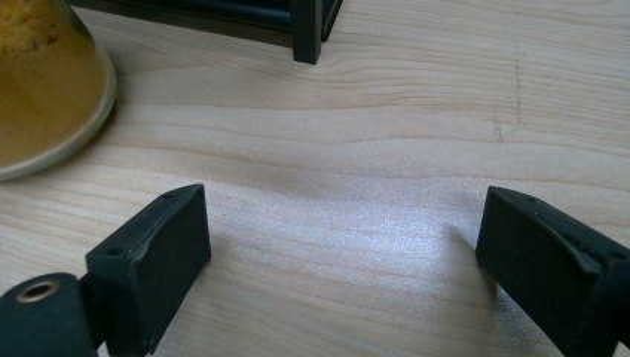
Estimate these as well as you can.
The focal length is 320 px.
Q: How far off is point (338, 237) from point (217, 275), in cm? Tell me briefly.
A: That's roughly 5.2cm.
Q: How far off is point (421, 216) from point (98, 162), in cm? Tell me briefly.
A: That's roughly 15.4cm.
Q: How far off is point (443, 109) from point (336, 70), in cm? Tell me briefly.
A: That's roughly 5.9cm.
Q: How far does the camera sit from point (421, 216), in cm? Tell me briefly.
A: That's 14.0cm.
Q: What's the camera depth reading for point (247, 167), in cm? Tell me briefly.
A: Somewhere near 15.3cm.
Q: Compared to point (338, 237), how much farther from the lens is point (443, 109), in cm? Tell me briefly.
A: Estimated 2.5cm.
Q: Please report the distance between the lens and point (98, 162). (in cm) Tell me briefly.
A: About 15.6cm from the camera.
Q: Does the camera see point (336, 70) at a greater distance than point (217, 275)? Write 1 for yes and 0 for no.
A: 1
